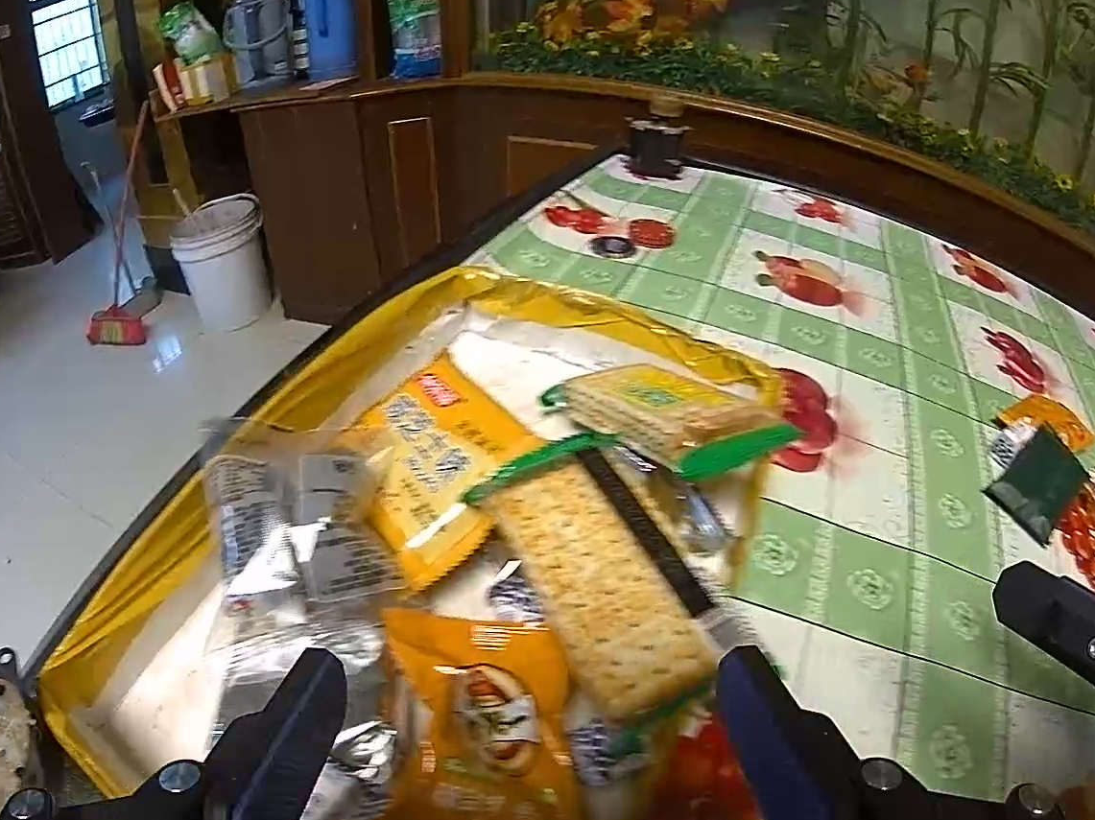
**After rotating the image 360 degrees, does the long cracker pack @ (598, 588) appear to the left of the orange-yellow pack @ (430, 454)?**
No

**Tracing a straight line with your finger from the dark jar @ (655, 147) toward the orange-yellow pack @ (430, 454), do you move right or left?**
Left

